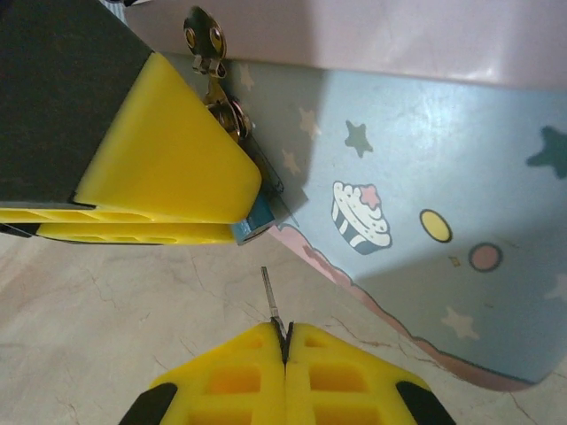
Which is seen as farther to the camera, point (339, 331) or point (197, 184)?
point (339, 331)

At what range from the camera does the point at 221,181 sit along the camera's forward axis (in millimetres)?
90

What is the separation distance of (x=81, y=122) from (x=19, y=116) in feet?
0.033

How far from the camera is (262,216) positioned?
104mm

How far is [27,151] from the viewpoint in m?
0.065

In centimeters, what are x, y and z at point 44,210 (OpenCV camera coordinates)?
(-5.1, -0.1, 7.5)

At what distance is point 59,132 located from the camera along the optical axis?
6.7 cm

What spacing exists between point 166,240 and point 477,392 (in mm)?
117

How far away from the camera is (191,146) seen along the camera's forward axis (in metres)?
0.082

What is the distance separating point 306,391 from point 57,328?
302mm

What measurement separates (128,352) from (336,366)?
0.198m

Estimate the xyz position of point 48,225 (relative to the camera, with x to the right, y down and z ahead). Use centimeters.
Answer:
(-7.2, 0.4, 10.7)

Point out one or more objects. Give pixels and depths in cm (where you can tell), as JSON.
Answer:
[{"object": "light-blue tin", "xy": [425, 159]}, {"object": "padlock", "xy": [257, 220], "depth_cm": 10.4}, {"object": "key", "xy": [270, 297]}]

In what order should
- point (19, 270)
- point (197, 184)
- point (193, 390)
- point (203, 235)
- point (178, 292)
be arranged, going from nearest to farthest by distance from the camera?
point (193, 390) → point (197, 184) → point (203, 235) → point (178, 292) → point (19, 270)

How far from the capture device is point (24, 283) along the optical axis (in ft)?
1.208

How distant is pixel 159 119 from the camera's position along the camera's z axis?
75mm

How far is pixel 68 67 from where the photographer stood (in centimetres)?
6.7

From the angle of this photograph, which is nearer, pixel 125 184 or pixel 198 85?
pixel 125 184
